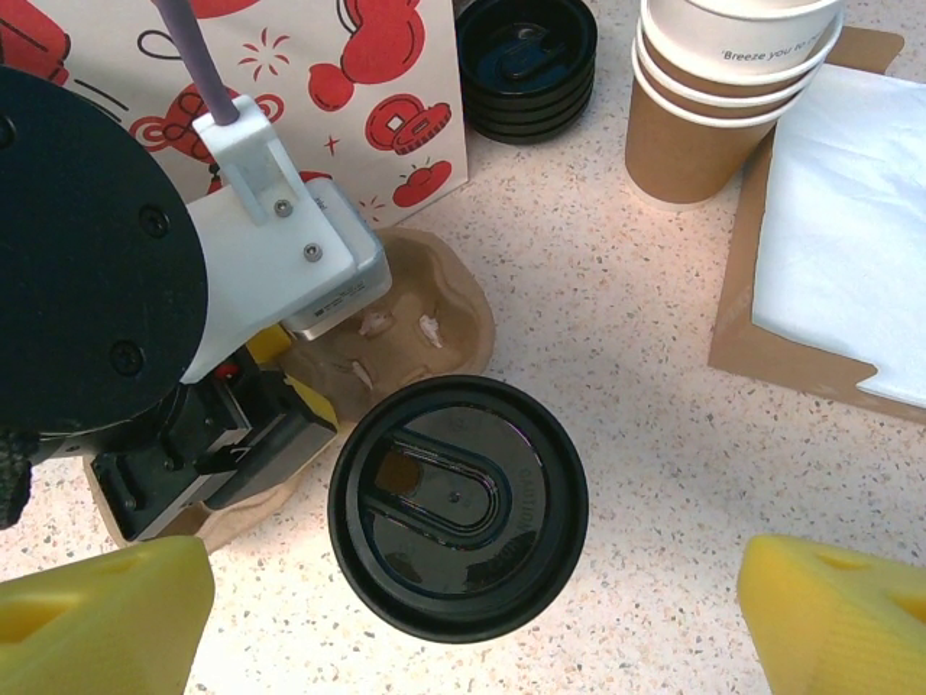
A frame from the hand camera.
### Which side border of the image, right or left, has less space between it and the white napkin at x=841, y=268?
right

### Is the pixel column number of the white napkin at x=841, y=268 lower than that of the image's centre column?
no

